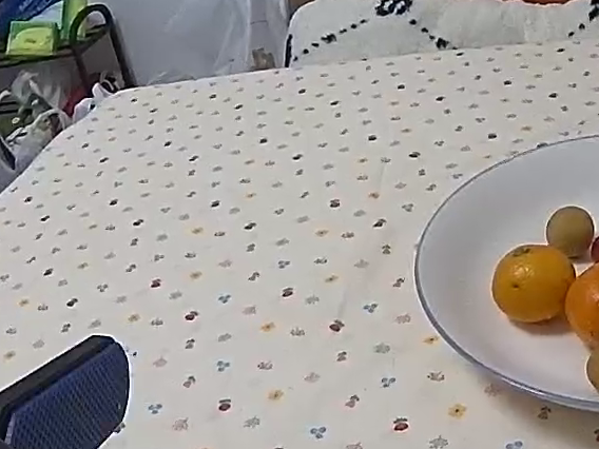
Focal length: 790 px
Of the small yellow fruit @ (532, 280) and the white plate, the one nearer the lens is the small yellow fruit.
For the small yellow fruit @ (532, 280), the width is 3.5 centimetres.
